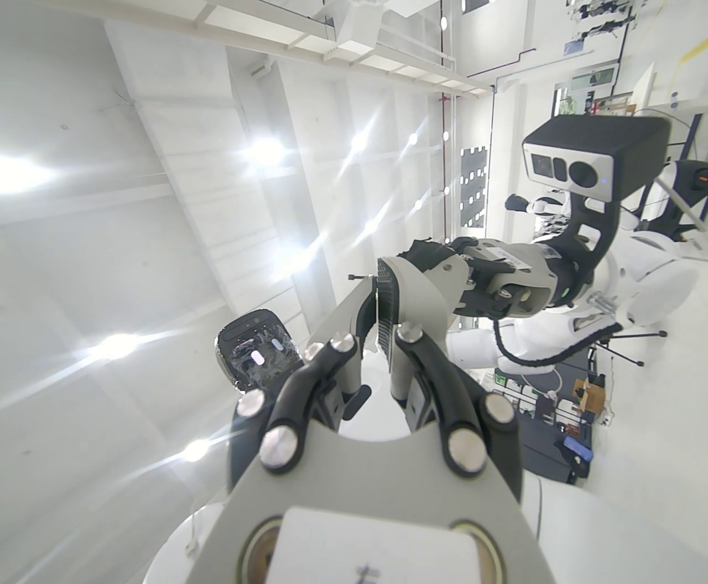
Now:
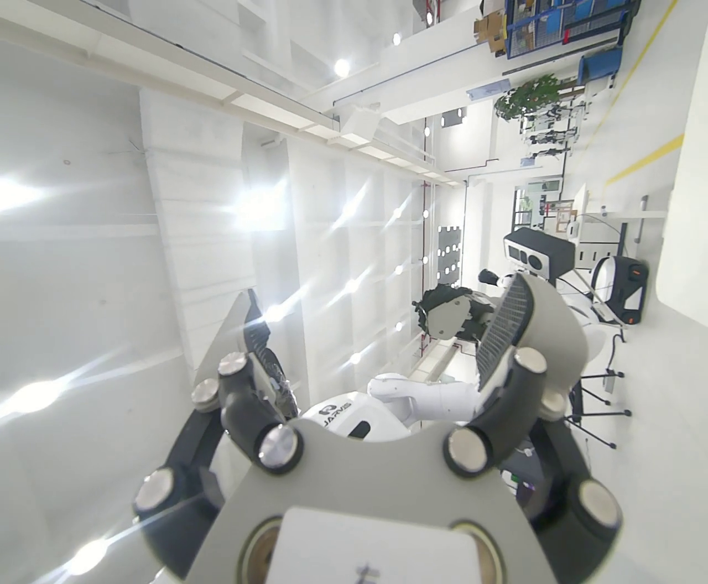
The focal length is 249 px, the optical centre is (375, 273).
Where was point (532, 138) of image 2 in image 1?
[583, 9]
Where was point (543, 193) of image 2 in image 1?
[591, 89]
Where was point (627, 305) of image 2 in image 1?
[683, 220]
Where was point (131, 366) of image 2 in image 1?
[185, 317]
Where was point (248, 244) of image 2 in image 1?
[260, 194]
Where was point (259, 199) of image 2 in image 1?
[261, 142]
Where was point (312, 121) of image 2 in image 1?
[301, 32]
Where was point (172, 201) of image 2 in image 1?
[175, 156]
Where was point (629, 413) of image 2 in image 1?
[664, 334]
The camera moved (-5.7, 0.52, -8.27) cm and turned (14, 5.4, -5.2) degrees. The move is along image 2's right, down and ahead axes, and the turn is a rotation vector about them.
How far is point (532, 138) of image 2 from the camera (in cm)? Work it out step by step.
Match in image 1: (583, 9)
Lens distortion: small
Without the rotation = (583, 9) rotated by (-14, -5.4, 5.2) degrees = (530, 138)
Disparity in x = 530 − 532 = -2 px, too small to triangulate
Estimated depth ≈ 600.0 cm
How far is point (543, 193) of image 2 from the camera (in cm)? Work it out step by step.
Match in image 1: (591, 89)
Lens distortion: small
Without the rotation = (591, 89) rotated by (-14, -5.4, 5.2) degrees = (541, 193)
Disparity in x = 541 − 543 = -2 px, too small to triangulate
Estimated depth ≈ 651.8 cm
